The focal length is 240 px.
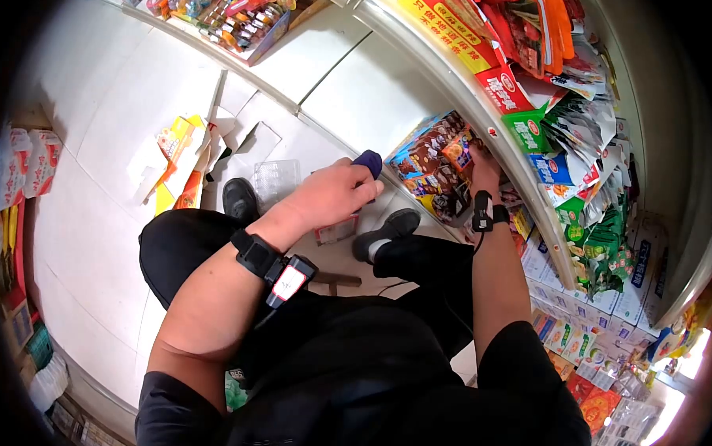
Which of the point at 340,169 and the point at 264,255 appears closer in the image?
the point at 264,255

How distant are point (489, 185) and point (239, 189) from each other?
25.79 inches

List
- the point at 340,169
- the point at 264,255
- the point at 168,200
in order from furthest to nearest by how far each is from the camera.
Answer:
the point at 168,200
the point at 340,169
the point at 264,255

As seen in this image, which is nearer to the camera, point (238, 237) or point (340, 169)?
point (238, 237)

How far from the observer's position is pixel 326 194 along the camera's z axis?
0.282m

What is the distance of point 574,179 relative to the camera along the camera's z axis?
23.2 centimetres

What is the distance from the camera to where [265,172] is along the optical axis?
70.6 centimetres

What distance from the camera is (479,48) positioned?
19.5 cm

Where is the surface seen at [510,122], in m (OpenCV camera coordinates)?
(0.206, -0.136, 0.257)

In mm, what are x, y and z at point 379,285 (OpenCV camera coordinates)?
(88, 232, 884)

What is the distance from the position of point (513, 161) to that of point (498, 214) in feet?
0.374

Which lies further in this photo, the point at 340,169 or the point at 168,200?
the point at 168,200

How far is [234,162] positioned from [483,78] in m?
0.692

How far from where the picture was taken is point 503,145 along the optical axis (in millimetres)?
297

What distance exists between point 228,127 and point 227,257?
0.578 meters

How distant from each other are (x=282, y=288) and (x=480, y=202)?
34.4 centimetres

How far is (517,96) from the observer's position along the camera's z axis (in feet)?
0.700

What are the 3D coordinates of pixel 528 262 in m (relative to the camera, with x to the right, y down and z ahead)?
(0.647, 0.145, 0.738)

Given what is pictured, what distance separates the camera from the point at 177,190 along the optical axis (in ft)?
1.846

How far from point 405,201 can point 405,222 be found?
0.302 feet

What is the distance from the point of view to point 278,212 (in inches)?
10.67

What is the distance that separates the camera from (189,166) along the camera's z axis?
0.577 metres

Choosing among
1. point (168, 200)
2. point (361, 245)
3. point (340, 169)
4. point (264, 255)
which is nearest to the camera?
point (264, 255)
